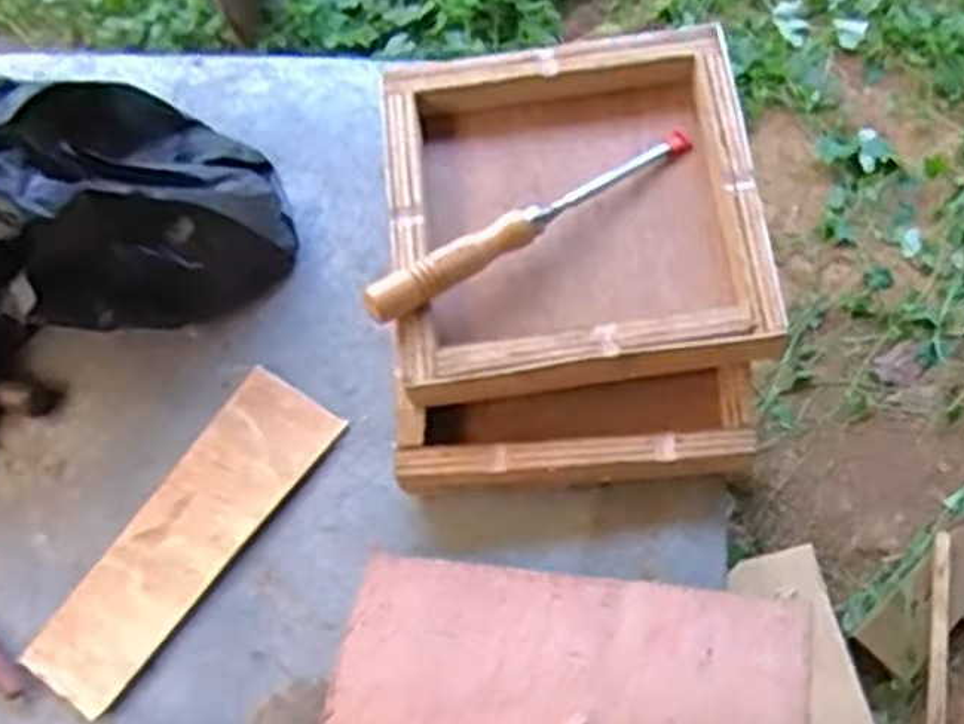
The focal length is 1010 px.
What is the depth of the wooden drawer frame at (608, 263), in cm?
64.2
